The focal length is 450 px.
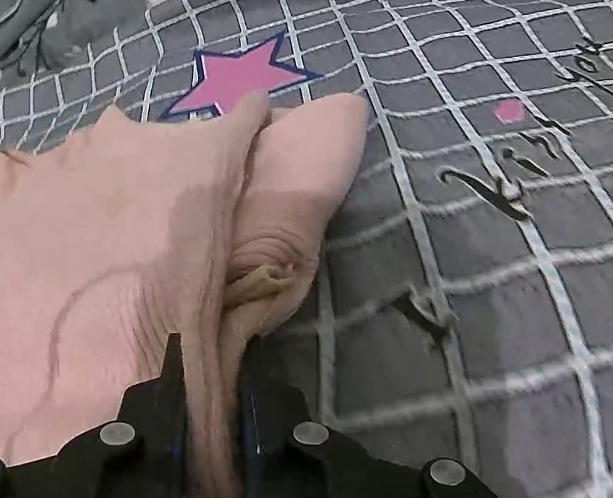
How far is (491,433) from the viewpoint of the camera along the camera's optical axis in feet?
0.37

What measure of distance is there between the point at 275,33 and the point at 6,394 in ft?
1.08

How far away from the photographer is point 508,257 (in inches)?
5.83

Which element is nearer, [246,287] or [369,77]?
[246,287]

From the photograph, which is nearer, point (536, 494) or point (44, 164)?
point (536, 494)

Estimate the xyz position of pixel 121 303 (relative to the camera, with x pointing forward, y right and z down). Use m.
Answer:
(0.143, -0.063, 0.019)

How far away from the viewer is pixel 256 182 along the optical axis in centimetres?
16.6

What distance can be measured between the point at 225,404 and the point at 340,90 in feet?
0.72

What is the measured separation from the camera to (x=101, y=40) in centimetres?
39.0

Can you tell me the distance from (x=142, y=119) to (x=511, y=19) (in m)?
0.29

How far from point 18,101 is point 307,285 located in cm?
44.7

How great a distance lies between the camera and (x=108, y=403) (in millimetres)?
125

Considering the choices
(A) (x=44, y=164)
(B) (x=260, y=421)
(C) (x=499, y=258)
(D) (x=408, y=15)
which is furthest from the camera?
(D) (x=408, y=15)

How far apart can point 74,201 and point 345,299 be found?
15.3cm

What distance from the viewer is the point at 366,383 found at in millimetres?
137

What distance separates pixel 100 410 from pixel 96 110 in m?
0.32

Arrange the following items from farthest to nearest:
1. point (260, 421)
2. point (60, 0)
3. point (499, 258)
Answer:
1. point (60, 0)
2. point (499, 258)
3. point (260, 421)

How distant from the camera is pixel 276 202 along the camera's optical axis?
6.12 inches

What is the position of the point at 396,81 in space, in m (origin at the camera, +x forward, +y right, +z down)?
(0.255, 0.058, -0.100)

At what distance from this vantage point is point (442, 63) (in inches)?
10.05

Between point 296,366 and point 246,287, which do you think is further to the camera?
point 296,366

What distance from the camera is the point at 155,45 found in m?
0.38

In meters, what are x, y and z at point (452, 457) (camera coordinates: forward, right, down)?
(0.114, 0.044, 0.059)
